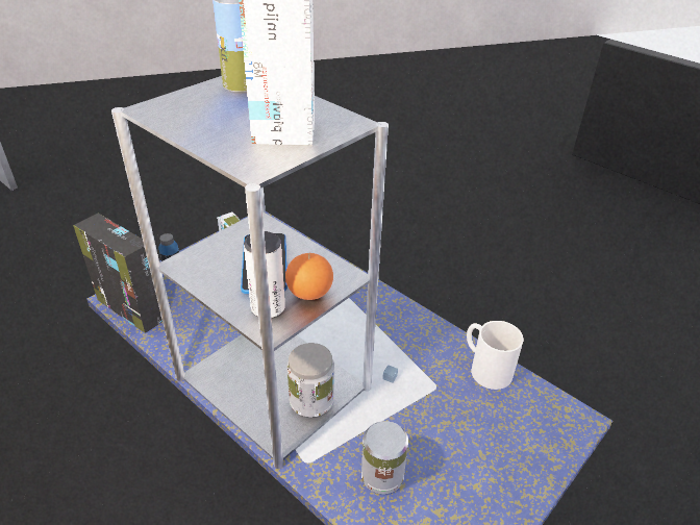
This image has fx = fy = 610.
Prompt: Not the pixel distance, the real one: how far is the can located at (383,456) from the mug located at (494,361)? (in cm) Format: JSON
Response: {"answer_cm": 32.3}

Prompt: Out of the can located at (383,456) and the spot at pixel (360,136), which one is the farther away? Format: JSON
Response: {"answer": "can located at (383,456)"}

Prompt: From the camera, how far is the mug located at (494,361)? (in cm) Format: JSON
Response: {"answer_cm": 116.1}

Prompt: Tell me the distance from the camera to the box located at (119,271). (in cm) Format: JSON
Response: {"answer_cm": 123.0}

